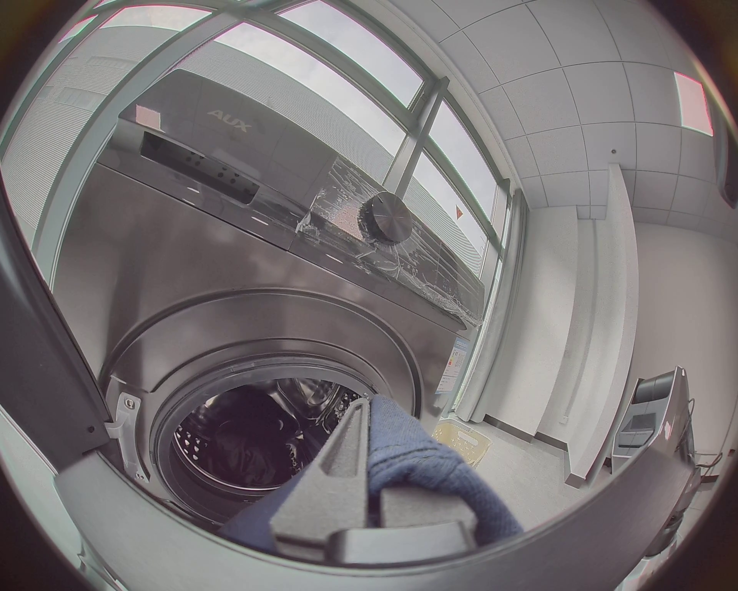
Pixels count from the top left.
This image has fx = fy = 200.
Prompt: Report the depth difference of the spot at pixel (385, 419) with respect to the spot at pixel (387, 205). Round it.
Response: Approximately -0.14 metres

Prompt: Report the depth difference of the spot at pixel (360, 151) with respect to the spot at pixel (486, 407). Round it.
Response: Approximately -0.86 metres

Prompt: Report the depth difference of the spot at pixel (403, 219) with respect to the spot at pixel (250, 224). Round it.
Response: Approximately 0.07 metres

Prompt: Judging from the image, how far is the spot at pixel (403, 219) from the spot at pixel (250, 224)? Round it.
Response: Approximately 0.16 metres

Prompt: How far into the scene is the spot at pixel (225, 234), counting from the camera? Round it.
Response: Approximately 0.13 metres

